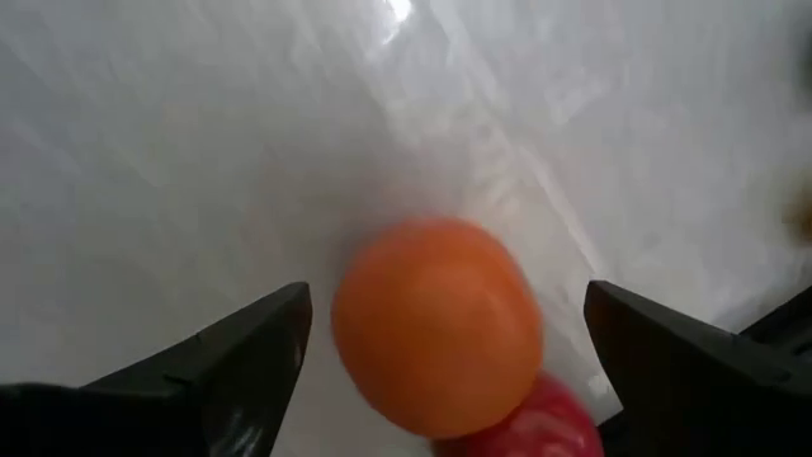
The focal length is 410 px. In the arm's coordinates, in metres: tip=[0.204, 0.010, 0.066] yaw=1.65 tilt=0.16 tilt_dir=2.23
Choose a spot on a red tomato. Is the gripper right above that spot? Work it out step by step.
Red tomato: pixel (539, 425)
Spot straight below the gripper: (429, 265)
Error right in the image ≈ 0.055 m
Error up in the image ≈ -0.084 m
Image right, in the arm's axes = (cos(yaw), sin(yaw)) = (cos(1.65), sin(1.65)) = (-0.079, 0.997)
Image up, in the arm's axes = (-sin(yaw), cos(yaw)) = (-0.997, -0.079)
Move = error right · image right + error up · image up = 0.055 · (-0.079, 0.997) + (-0.084) · (-0.997, -0.079) = (0.079, 0.061) m
New position = tip + move = (0.204, 0.010) + (0.079, 0.061) = (0.283, 0.071) m
Distance to move = √(0.079² + 0.061²) = 0.100 m
Lined up (within 0.02 m)? 0.100 ≥ 0.02, so no
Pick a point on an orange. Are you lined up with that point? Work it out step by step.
Orange: pixel (437, 326)
Spot straight below the gripper: (429, 265)
Error right in the image ≈ 0.001 m
Error up in the image ≈ -0.019 m
Image right, in the arm's axes = (cos(yaw), sin(yaw)) = (cos(1.65), sin(1.65)) = (-0.079, 0.997)
Image up, in the arm's axes = (-sin(yaw), cos(yaw)) = (-0.997, -0.079)
Move = error right · image right + error up · image up = 0.001 · (-0.079, 0.997) + (-0.019) · (-0.997, -0.079) = (0.019, 0.002) m
New position = tip + move = (0.204, 0.010) + (0.019, 0.002) = (0.223, 0.012) m
Distance to move = √(0.019² + 0.002²) = 0.019 m
Lined up (within 0.02 m)? 0.019 < 0.02, so yes
